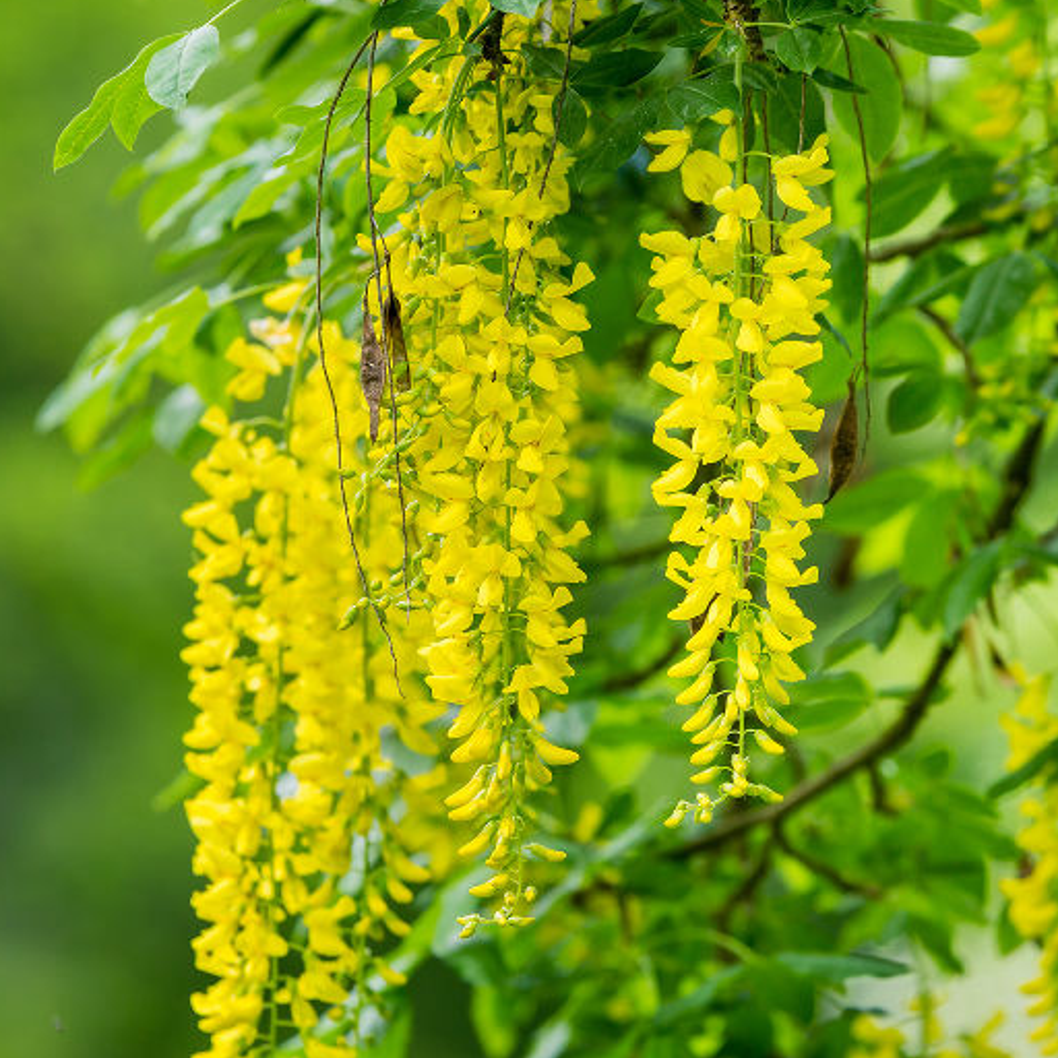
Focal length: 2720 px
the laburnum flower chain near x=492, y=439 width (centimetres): 5.7
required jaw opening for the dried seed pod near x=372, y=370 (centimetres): 1.0
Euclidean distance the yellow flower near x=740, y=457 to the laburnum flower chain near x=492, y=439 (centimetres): 9.8
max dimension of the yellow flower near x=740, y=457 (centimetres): 20.7
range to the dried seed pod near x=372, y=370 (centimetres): 90.1
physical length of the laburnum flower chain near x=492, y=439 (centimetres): 29.2
